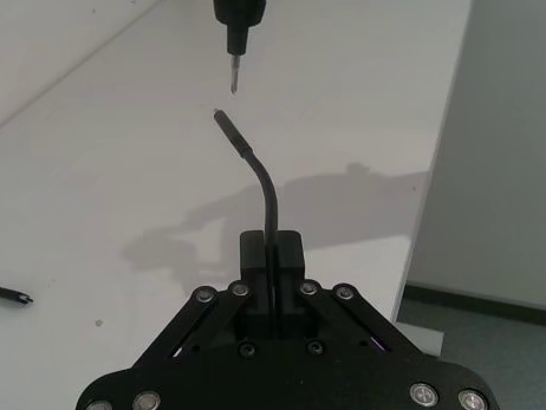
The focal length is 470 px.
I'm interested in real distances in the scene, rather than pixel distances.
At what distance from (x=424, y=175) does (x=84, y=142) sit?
34.9cm

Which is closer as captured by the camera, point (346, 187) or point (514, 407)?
point (346, 187)

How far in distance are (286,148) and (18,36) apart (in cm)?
44.2

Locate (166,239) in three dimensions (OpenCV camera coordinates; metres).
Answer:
(-0.082, 0.026, 0.352)

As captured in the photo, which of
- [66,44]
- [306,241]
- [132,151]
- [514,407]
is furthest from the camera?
[514,407]

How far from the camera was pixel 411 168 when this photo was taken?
1.189 ft

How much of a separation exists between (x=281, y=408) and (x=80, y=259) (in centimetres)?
29.5

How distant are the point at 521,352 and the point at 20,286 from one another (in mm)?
1170

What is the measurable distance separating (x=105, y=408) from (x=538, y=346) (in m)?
1.289

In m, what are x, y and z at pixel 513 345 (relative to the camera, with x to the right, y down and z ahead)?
(0.594, 0.348, 1.157)

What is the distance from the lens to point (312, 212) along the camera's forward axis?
345mm

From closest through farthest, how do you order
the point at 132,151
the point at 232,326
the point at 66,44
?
1. the point at 232,326
2. the point at 132,151
3. the point at 66,44

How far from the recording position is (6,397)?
273 millimetres

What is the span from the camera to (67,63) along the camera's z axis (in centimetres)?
69.5

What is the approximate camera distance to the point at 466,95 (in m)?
0.848

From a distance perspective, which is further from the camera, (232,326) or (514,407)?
(514,407)

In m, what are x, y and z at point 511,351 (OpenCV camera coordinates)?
(0.584, 0.360, 1.148)

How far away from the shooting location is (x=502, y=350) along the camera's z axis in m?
1.152

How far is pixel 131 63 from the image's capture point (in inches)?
25.50

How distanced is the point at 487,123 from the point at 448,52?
43.5cm

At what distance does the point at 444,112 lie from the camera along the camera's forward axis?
41.3 cm

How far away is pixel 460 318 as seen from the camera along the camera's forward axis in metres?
1.222

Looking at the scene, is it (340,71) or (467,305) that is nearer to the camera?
(340,71)
